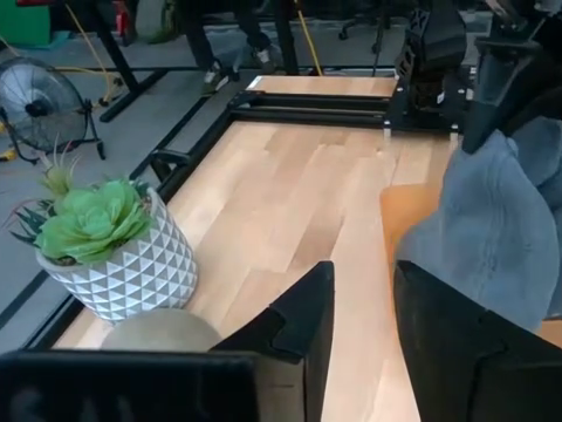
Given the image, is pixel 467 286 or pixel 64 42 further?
pixel 64 42

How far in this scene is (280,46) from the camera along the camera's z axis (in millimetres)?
2302

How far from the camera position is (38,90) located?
2.535 metres

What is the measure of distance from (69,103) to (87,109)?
0.103 m

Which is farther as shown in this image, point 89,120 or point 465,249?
point 89,120

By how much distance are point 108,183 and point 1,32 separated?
17.486 feet

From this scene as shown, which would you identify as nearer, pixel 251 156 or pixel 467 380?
pixel 467 380

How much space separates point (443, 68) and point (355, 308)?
37.3cm

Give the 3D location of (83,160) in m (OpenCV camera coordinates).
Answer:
(-1.303, -0.338, 2.666)

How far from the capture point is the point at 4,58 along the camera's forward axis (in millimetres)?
4463

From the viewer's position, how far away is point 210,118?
8.836 ft

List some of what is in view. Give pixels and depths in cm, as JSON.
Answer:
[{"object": "grey hats", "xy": [540, 229], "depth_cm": 25.1}]

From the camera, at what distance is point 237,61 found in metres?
3.073

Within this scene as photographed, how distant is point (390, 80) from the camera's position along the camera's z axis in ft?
2.488

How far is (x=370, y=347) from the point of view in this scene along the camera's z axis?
386 mm

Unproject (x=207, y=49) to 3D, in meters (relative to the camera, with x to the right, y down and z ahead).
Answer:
(-0.534, -1.193, 2.886)

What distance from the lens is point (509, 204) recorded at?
0.255 m

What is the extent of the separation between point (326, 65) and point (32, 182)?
2.141 m
